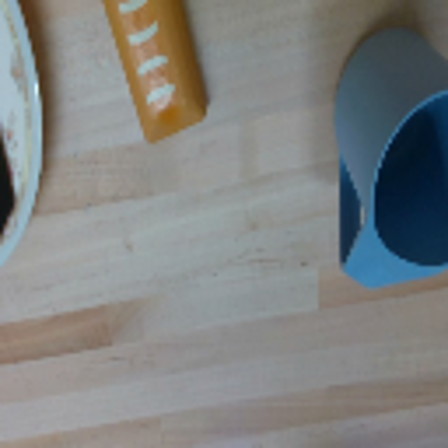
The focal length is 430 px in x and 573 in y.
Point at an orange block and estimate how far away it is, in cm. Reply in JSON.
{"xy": [155, 43], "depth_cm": 26.8}
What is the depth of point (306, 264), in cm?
35.3
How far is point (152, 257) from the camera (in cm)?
34.8
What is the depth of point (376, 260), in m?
0.253
